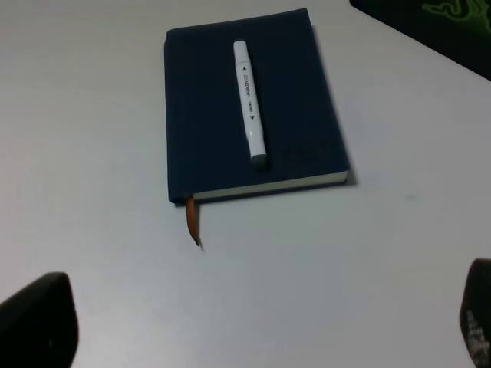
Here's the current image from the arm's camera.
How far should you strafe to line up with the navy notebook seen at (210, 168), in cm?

left: 3.5

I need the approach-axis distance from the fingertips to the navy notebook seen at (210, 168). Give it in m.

0.274

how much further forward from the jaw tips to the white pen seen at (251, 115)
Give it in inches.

11.9

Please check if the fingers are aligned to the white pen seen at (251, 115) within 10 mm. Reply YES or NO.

NO.

